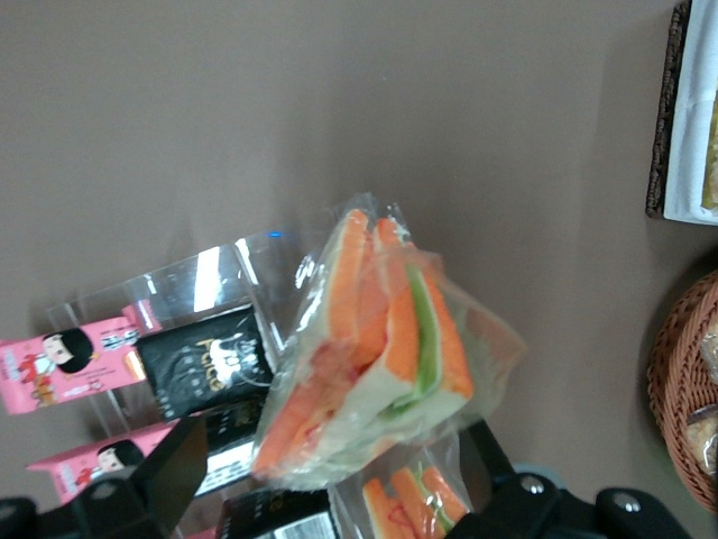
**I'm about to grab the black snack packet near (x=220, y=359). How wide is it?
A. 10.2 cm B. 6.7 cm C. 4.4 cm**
B. 6.7 cm

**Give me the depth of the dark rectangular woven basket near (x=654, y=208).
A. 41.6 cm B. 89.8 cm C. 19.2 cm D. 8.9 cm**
A. 41.6 cm

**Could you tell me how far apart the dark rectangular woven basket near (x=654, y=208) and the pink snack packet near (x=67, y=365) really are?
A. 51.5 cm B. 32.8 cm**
A. 51.5 cm

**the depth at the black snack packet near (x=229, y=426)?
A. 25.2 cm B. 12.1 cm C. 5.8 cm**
A. 25.2 cm

